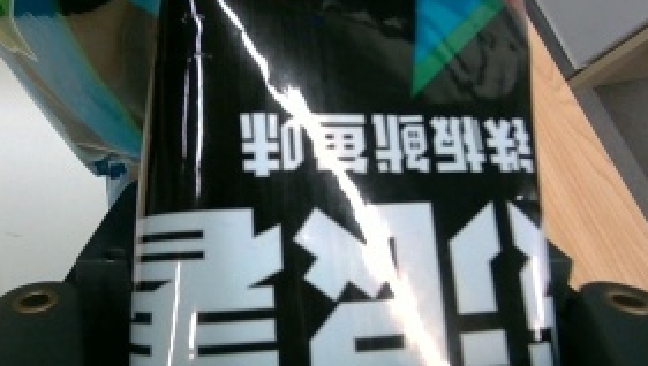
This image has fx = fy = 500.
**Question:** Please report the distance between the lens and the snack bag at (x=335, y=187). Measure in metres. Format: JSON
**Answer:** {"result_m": 0.066}

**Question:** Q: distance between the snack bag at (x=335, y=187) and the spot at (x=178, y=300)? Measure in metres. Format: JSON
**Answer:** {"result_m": 0.024}

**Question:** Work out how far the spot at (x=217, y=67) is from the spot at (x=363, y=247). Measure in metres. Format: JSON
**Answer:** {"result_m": 0.030}

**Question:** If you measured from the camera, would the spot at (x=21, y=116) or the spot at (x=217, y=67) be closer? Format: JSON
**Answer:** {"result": "spot at (x=217, y=67)"}

